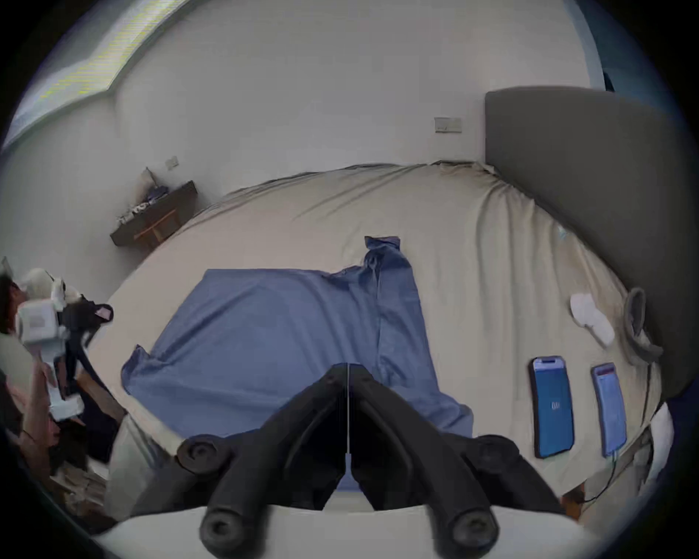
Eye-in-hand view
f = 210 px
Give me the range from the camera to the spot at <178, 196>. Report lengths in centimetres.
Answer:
125.6 centimetres
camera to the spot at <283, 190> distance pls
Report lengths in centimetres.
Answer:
107.8 centimetres
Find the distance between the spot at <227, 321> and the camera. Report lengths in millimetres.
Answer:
373 millimetres
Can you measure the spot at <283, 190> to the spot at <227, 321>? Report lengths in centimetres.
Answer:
92.6 centimetres
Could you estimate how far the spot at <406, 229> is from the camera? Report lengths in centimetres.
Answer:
54.1 centimetres
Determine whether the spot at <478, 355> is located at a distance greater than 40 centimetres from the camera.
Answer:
no
